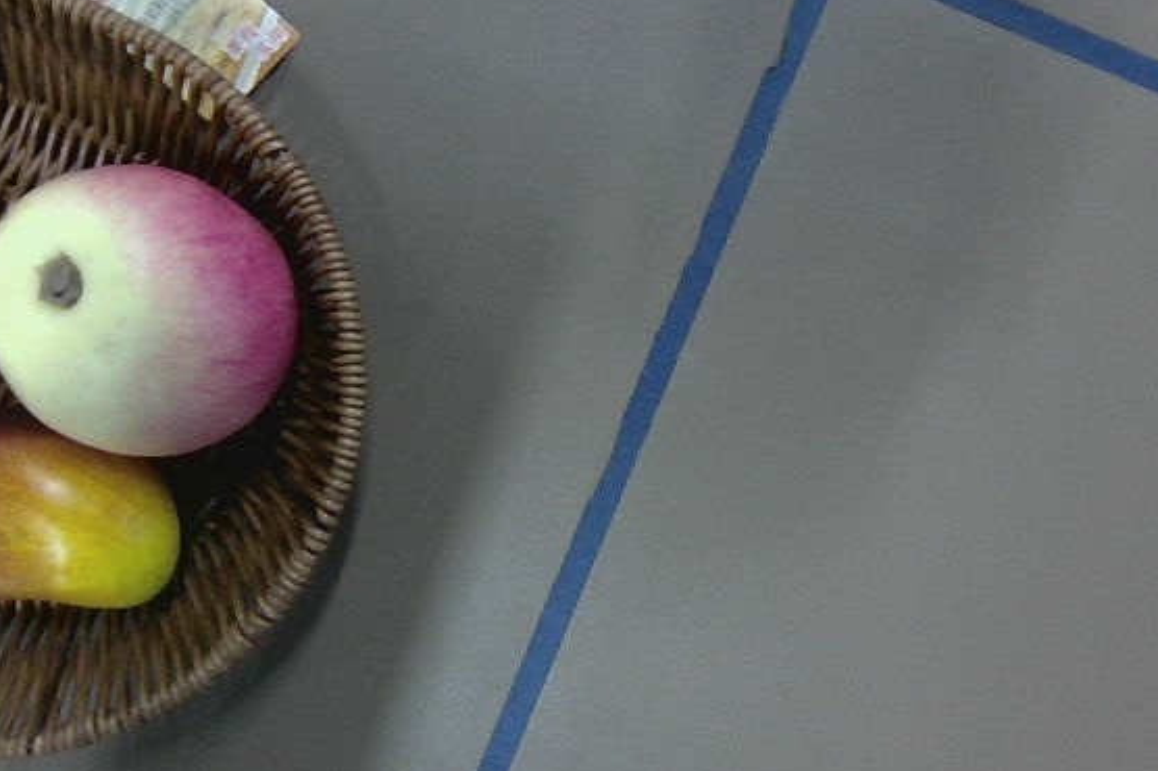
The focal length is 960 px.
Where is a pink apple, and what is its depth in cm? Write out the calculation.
Position in the image: (132, 299)
Edges: (23, 196), (249, 422)
Apparent size = √((249 − 23)² + (422 − 196)²) = 320 px
Actual size ≈ 8.2 cm
Distance from the camera = focal length × actual size / apparent size = 960 × 8.2 / 320 = 24.6 cm
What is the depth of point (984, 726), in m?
0.333
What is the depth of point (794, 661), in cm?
33.2
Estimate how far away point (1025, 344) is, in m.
0.326
